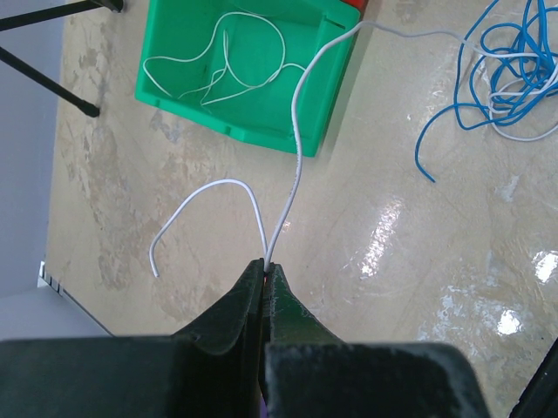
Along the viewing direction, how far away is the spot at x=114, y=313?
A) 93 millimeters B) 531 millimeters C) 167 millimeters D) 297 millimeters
B) 531 millimeters
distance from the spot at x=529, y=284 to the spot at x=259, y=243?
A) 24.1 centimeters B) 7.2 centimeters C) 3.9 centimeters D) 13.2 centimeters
A) 24.1 centimeters
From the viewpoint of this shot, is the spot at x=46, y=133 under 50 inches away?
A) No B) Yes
B) Yes
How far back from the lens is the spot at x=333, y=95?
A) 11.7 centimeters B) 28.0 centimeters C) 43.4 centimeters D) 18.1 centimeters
B) 28.0 centimeters
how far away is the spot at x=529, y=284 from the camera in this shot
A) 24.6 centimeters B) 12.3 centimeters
A) 24.6 centimeters
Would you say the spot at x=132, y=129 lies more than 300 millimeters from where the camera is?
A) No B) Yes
B) Yes
